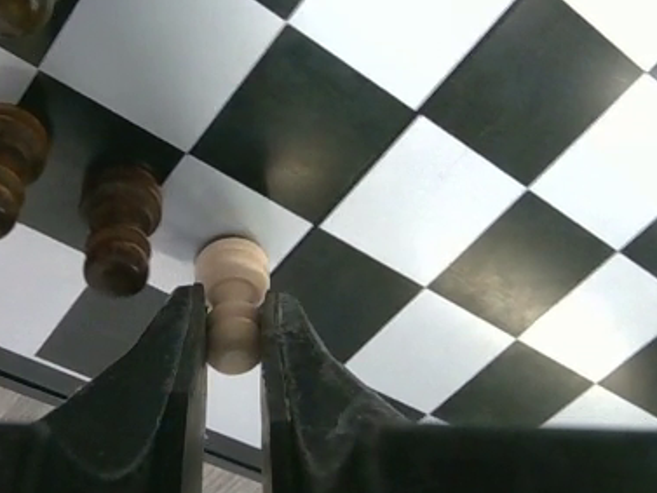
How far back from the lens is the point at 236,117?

0.141 metres

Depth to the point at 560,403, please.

0.210 metres

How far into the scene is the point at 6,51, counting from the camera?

0.124 metres

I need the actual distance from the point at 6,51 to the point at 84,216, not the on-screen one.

0.035 metres

